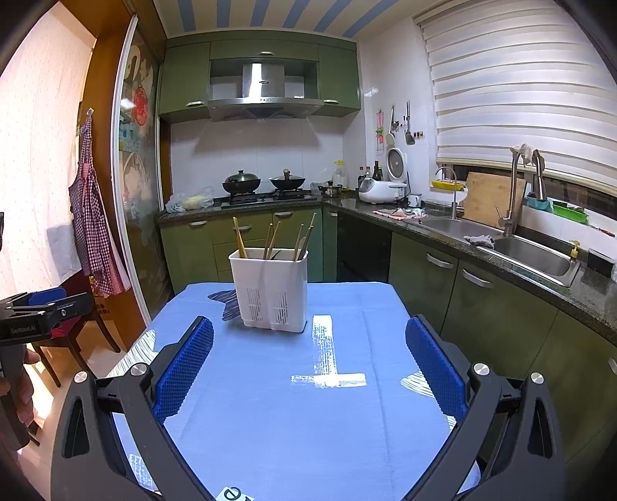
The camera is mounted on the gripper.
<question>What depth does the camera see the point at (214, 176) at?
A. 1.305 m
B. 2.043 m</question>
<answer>B</answer>
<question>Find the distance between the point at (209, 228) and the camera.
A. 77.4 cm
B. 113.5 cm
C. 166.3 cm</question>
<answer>C</answer>
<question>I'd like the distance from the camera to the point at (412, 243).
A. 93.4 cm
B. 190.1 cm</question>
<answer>A</answer>
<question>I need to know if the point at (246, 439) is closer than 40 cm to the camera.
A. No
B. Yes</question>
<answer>B</answer>
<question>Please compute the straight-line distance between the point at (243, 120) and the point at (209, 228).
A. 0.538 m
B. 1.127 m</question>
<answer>B</answer>
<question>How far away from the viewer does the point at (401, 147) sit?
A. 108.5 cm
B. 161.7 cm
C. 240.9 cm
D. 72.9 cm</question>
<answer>B</answer>
